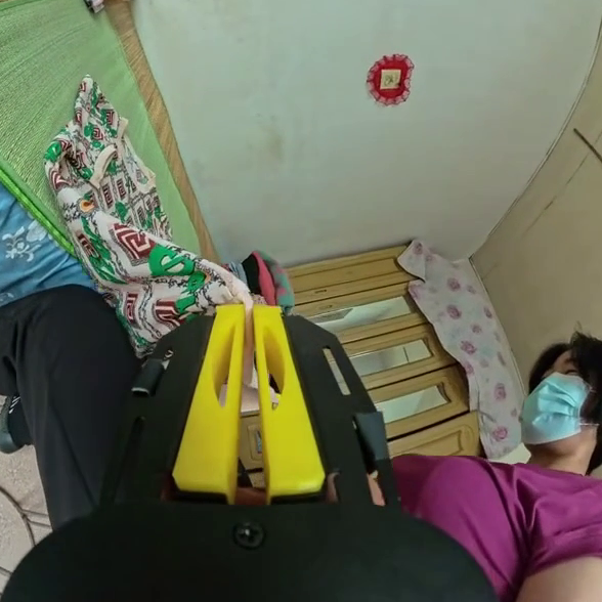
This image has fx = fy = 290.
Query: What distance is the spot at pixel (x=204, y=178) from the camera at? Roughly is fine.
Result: About 184 centimetres
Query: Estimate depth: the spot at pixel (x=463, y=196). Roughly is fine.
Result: About 263 centimetres
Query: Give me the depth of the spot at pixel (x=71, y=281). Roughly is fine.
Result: About 43 centimetres
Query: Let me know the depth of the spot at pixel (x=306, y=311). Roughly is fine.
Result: About 274 centimetres
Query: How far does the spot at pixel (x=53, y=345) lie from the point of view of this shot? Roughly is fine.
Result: About 31 centimetres
